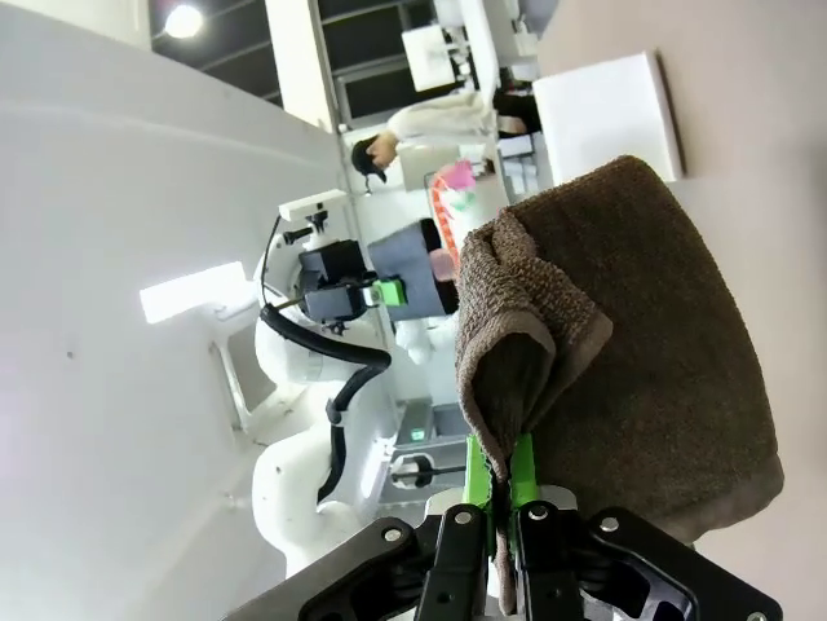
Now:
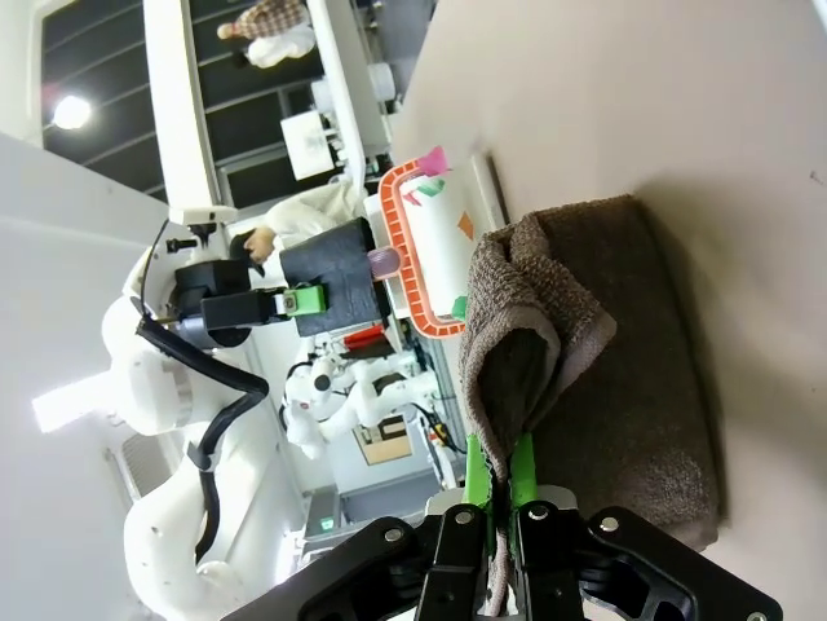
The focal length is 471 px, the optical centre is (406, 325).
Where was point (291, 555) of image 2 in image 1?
[379, 462]
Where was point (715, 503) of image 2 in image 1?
moved
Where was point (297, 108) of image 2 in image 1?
[418, 21]
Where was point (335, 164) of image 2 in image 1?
[456, 78]
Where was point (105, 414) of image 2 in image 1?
[213, 309]
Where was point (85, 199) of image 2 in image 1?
[202, 103]
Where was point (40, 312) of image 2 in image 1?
[154, 208]
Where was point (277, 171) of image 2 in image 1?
[397, 81]
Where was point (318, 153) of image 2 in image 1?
[440, 66]
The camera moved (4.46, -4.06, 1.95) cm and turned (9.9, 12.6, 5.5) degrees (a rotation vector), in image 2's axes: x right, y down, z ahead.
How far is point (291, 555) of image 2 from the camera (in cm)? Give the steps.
Match in image 1: (379, 462)
Lens distortion: too large to triangulate
Depth by eye ≈ 441.6 cm
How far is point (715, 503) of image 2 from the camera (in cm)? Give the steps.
Match in image 1: it moved, so can't triangulate
Depth by eye ≈ 14.3 cm
